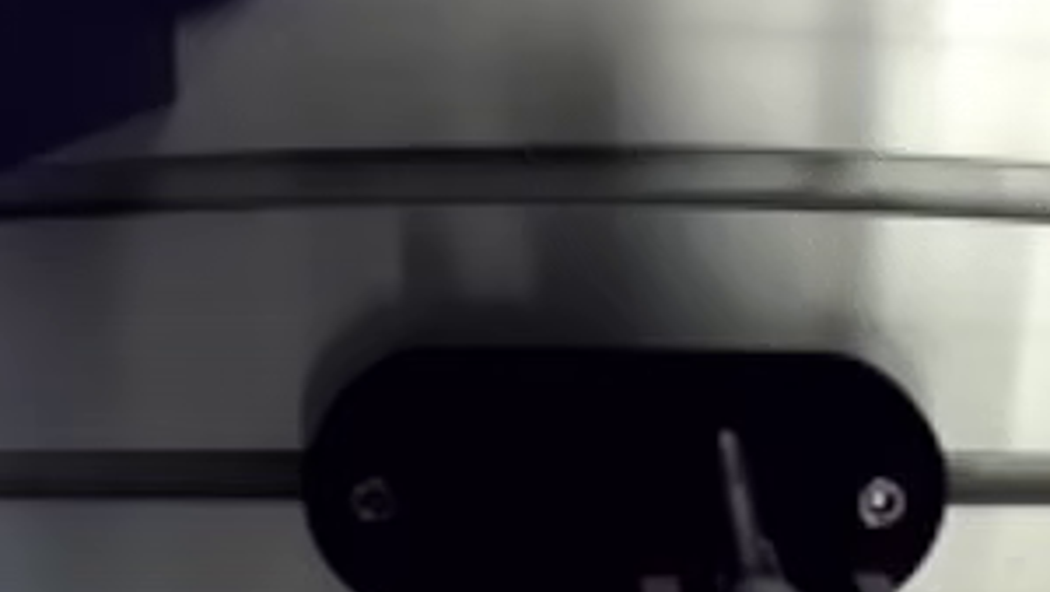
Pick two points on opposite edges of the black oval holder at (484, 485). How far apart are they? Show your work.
True size ≈ 10.5 cm
Edges: (299, 486), (946, 486)
Size in pixels = 946 - 299 = 647 px
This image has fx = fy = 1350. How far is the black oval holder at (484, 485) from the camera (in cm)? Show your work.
Depth = focal length * true size / size in pixels = 1350 * 10.5 / 647 = 21.9 cm
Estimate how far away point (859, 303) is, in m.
0.21
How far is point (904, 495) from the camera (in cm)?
21.2
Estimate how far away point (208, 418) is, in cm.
22.0
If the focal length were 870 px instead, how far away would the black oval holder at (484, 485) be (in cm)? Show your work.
Depth = focal length * true size / size in pixels = 870 * 10.5 / 647 = 14.1 cm
